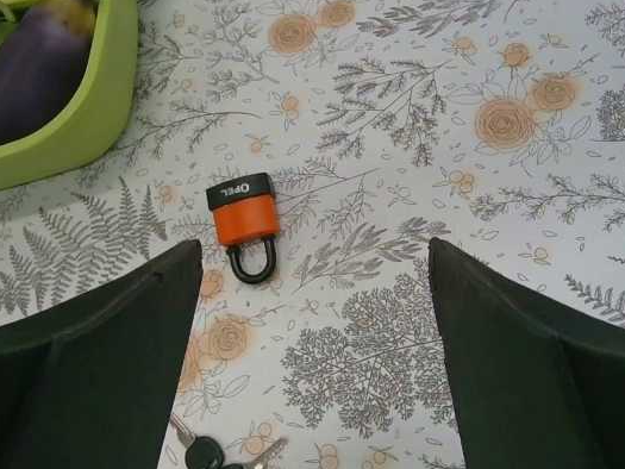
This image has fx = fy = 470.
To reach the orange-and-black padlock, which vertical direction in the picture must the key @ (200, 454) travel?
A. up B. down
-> A
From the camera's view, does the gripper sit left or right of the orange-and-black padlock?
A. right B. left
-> A
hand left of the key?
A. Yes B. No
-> B
